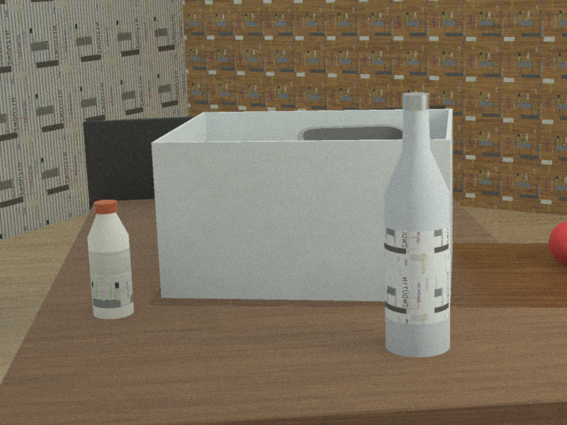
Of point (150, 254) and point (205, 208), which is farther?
point (150, 254)

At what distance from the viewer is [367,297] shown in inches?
57.33

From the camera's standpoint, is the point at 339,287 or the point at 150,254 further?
the point at 150,254

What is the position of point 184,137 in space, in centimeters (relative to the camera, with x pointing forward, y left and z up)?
(160.8, 14.8, 11.2)

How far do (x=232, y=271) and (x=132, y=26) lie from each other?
3988 mm

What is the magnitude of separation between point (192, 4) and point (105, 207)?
430.7cm

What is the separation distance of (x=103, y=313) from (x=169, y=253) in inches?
5.12

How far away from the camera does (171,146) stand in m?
1.45

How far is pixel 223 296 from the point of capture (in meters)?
1.49

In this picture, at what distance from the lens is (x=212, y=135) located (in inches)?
68.69

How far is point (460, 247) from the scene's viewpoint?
1710mm

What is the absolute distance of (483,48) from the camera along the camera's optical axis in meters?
4.78

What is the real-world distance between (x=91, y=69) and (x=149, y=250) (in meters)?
3.45

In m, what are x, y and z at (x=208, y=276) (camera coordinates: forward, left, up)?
(1.487, 0.104, -0.089)

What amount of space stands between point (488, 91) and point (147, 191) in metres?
2.95

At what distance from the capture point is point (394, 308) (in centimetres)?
124.6

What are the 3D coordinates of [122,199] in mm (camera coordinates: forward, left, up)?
(2155, 322, 26)

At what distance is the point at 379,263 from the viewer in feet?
4.73

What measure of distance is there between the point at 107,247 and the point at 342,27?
152.61 inches

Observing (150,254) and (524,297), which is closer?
(524,297)

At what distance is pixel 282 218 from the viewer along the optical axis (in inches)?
57.10
